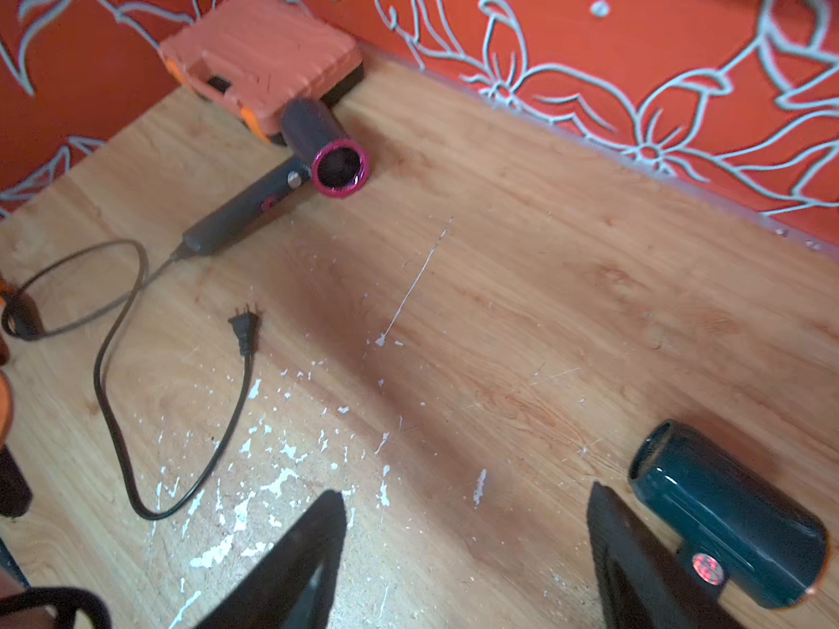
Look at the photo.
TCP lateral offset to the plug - 10.0 inches left
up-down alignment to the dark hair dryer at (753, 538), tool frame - 6.3 inches down
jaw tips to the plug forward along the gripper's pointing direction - 11.1 inches
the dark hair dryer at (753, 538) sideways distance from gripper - 7.9 inches right
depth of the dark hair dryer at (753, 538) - 9.7 inches
